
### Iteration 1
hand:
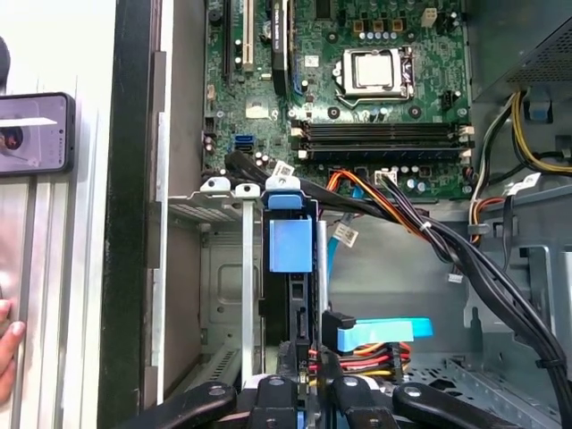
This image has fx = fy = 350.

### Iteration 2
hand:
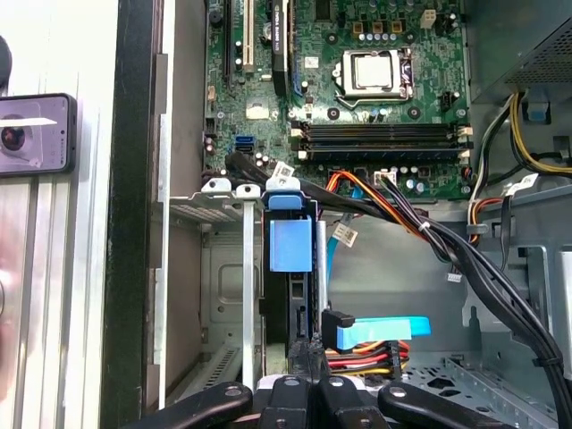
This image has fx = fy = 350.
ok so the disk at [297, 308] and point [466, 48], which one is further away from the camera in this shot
point [466, 48]
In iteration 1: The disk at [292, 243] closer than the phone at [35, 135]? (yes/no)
Yes
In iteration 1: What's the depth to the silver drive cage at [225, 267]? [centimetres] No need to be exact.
33
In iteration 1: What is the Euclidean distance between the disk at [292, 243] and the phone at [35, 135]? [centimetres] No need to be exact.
30
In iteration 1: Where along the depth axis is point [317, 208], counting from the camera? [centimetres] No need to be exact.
19
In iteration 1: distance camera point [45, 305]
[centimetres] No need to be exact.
33
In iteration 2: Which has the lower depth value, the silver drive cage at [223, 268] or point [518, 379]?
point [518, 379]
